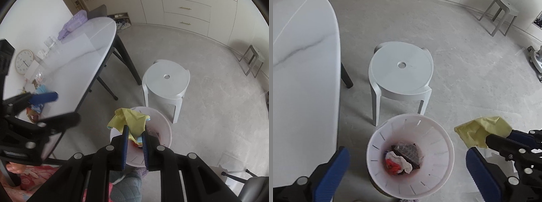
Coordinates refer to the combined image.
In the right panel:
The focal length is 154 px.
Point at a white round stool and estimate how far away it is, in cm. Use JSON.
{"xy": [402, 70], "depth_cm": 62.1}
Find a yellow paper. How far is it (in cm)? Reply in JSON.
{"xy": [482, 129], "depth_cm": 15.4}
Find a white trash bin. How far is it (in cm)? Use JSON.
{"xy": [445, 146], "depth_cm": 46.5}
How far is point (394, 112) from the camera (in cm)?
100.3
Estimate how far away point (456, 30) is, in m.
1.369
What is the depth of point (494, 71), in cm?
125.2
